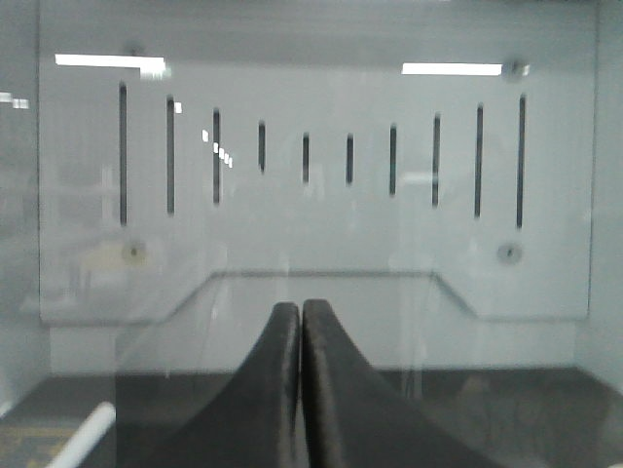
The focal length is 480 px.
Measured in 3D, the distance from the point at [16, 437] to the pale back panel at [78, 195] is 0.470 metres.
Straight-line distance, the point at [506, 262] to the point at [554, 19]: 0.564 metres.
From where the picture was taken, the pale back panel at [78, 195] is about 1.035 metres away.
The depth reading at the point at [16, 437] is 0.800 metres.
